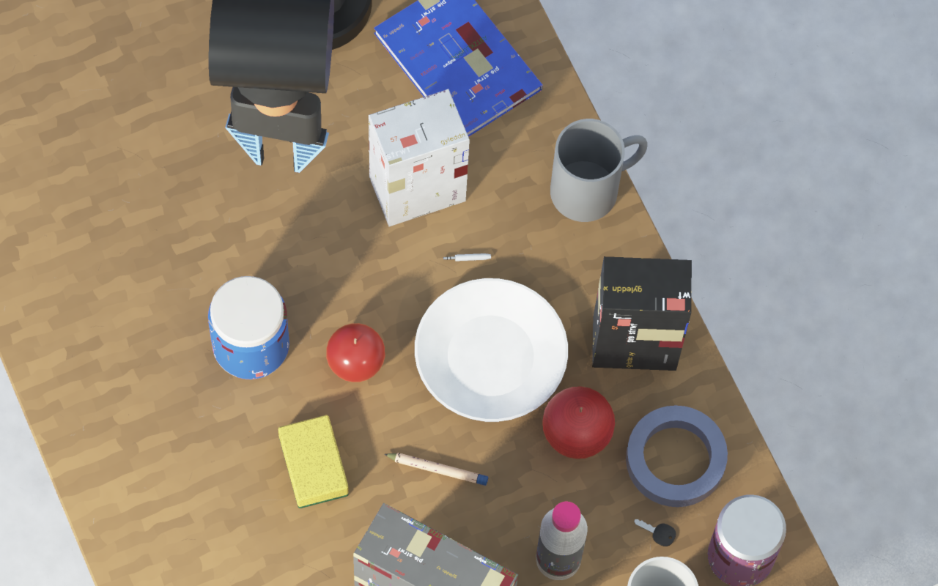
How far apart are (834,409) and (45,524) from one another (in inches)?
42.88

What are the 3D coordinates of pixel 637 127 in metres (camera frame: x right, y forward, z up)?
(0.242, 4.177, 0.237)

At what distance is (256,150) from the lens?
300.7 centimetres

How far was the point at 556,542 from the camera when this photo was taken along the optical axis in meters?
3.104

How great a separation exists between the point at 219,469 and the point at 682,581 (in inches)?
21.00

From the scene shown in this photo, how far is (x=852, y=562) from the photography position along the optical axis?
3941mm

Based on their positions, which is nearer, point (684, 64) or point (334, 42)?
point (334, 42)

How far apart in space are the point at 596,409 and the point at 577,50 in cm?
111.6

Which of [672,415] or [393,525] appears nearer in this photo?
[393,525]

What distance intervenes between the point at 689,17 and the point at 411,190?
1.065 m

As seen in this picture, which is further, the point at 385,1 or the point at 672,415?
the point at 385,1

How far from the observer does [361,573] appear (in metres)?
3.063

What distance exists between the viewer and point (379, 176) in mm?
3309

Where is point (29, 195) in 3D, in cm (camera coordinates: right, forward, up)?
(-50.7, 337.0, 11.2)

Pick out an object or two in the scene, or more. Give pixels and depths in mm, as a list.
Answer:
- mug [590, 168]: 3397 mm
- plate [491, 349]: 3309 mm

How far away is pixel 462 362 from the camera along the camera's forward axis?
3.302 metres

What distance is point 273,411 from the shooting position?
3.278 meters

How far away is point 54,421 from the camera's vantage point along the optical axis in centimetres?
326.7
